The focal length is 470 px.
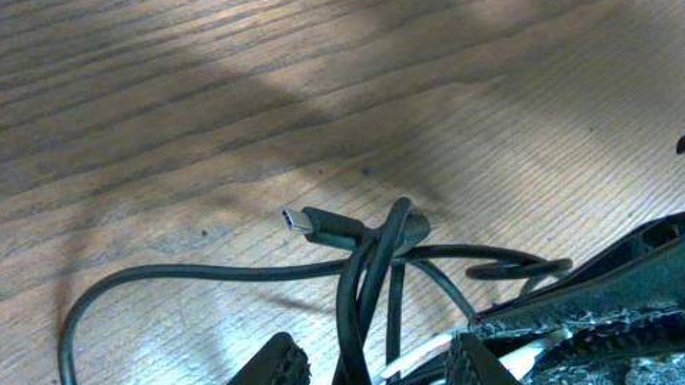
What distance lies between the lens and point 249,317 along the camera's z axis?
20.8cm

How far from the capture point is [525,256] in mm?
259

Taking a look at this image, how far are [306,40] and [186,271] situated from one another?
12.1 centimetres

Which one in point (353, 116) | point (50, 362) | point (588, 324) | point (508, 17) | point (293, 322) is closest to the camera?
point (588, 324)

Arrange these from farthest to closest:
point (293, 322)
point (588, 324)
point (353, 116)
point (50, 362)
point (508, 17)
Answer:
point (508, 17) → point (353, 116) → point (293, 322) → point (50, 362) → point (588, 324)

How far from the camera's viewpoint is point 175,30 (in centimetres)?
21.0

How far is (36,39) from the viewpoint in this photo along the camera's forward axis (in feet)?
0.630

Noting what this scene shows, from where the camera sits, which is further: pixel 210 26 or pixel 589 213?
pixel 589 213

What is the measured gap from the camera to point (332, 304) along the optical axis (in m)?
0.221

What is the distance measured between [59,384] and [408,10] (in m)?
0.234

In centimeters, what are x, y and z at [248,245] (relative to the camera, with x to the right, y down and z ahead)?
(-4.2, 2.4, 21.1)

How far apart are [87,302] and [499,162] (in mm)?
213

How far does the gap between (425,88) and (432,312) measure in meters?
0.120

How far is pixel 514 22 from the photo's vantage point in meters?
0.276

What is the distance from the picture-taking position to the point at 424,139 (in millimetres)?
247

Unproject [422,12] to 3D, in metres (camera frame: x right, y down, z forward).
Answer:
(0.044, -0.100, 0.254)

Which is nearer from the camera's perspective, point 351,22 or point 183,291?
point 183,291

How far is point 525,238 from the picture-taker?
263 mm

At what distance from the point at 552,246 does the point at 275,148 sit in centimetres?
17.3

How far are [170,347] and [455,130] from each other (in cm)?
17.5

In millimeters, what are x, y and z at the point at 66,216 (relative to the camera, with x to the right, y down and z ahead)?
(-108, 10, 189)

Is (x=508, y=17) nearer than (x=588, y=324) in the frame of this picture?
No

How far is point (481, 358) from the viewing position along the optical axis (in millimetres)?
78
